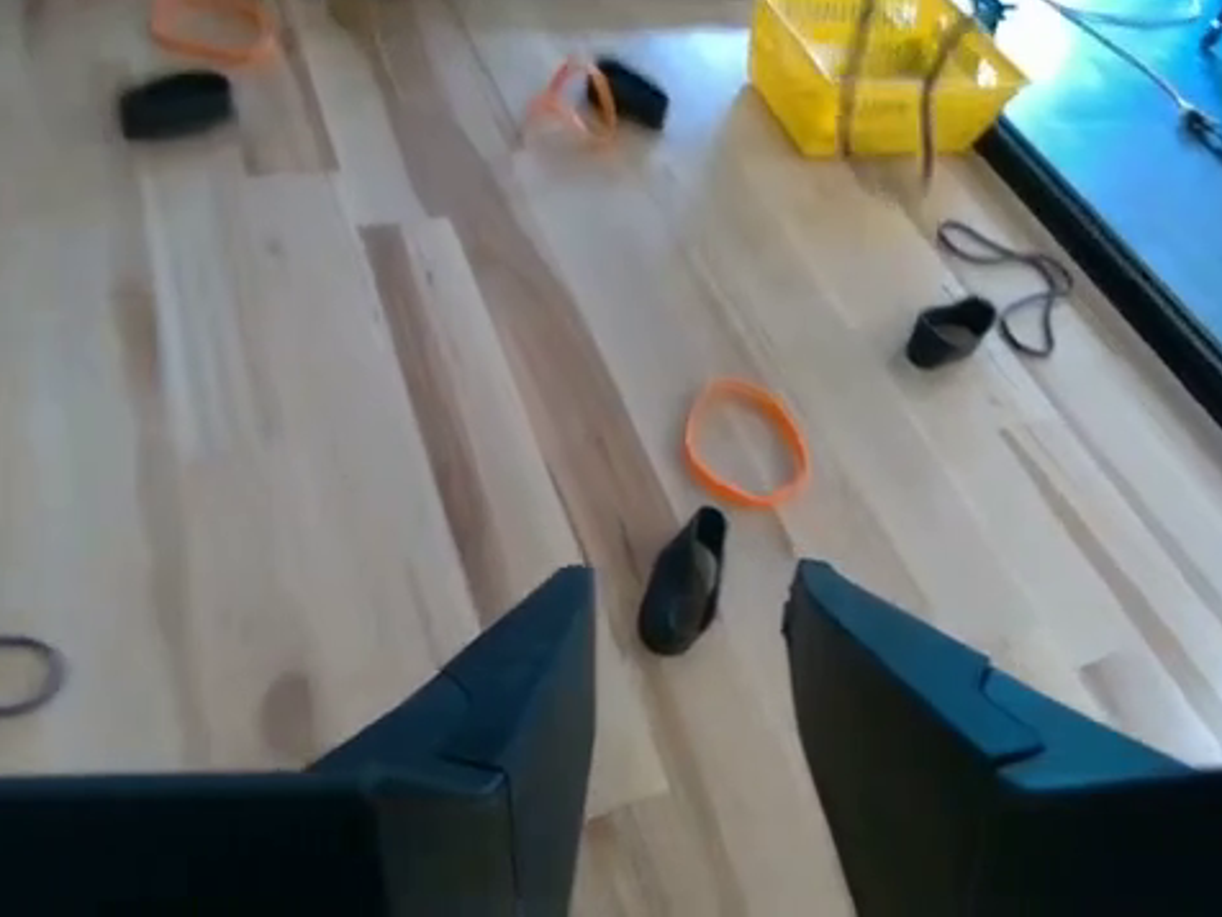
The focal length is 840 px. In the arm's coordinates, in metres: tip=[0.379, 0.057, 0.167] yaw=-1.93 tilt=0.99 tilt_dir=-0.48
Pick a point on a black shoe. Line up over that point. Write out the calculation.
Black shoe: at (686, 581)
Going straight down, the gripper lands at: (547, 854)
Gap right in the picture ~ 0.044 m
Gap up in the picture ~ 0.089 m
Picture right, in the arm's axes = (cos(yaw), sin(yaw)) = (cos(-1.93), sin(-1.93)) = (-0.352, -0.936)
Picture up, in the arm's axes = (-sin(yaw), cos(yaw)) = (0.936, -0.352)
Move = gap right * picture right + gap up * picture up = 0.044 * (-0.352, -0.936) + 0.089 * (0.936, -0.352) = (0.068, -0.073) m
Goal = tip + move = (0.379, 0.057) + (0.068, -0.073) = (0.447, -0.016) m
Distance to move = sqrt(0.068**2 + (-0.073)**2) = 0.100 m
Lined up before moving (within 0.02 m)? 0.100 >= 0.02, so no
